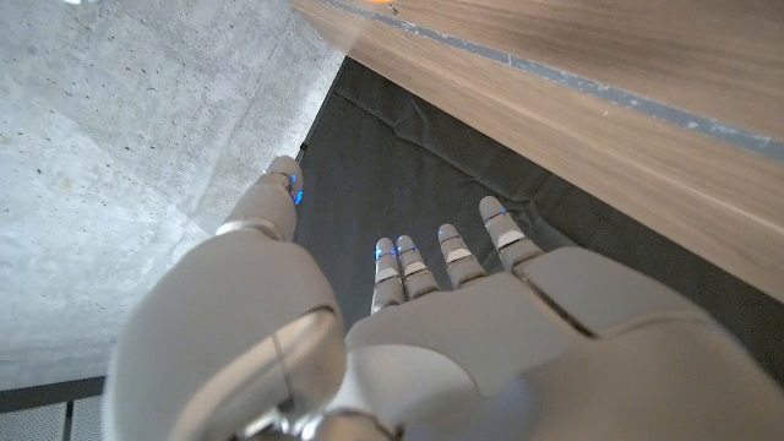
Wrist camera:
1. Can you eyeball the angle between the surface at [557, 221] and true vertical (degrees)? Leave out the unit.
1
